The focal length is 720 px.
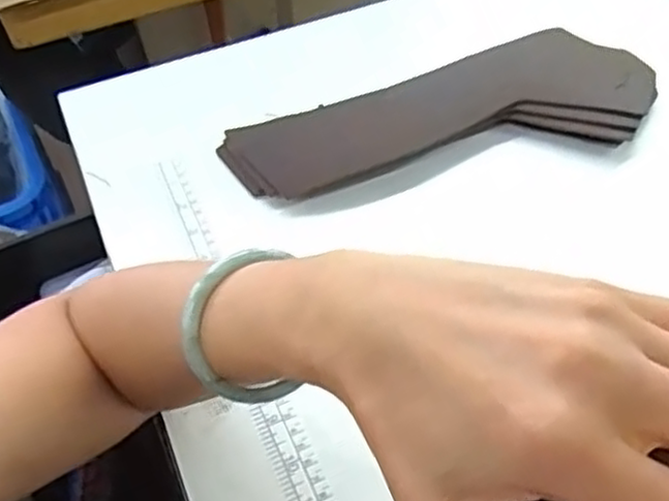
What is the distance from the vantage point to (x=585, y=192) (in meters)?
0.527

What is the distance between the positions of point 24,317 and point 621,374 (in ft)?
0.946

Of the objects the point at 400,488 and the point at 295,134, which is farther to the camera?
the point at 295,134

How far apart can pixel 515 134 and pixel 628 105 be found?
0.088 meters

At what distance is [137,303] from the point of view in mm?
341

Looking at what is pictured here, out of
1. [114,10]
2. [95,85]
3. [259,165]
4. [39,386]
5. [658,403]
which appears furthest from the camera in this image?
[114,10]

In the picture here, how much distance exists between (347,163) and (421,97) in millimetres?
80

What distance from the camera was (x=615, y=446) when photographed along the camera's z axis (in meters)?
0.161

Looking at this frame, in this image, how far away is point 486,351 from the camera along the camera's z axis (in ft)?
0.597

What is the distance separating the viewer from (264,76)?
0.615m

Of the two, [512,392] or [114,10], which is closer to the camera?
[512,392]

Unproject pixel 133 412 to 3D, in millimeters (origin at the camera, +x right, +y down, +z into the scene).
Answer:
(-104, 84, 375)

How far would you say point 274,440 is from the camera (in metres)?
0.394

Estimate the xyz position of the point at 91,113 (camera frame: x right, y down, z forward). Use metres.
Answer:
(-0.197, -0.112, 0.589)

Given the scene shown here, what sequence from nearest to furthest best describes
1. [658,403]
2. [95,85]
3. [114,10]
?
1. [658,403]
2. [95,85]
3. [114,10]

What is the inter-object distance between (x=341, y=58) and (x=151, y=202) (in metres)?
0.207

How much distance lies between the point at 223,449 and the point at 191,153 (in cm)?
28.7

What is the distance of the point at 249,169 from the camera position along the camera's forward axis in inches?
20.23

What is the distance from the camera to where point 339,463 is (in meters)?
0.393

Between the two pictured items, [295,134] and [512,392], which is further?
[295,134]

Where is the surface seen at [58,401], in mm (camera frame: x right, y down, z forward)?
(-128, 70, 338)

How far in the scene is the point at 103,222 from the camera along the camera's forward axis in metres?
0.567

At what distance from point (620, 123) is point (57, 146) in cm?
91.5
